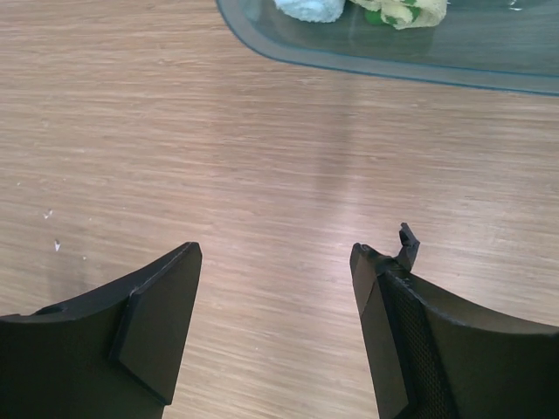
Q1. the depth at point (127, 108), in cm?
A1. That's 38.8cm.

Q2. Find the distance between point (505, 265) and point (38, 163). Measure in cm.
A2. Close to 54.2cm.

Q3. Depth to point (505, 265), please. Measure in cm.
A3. That's 29.8cm.

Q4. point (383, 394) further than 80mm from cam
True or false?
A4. True.

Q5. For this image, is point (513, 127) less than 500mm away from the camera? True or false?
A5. True.

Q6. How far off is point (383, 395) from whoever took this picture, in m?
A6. The depth is 0.108m.

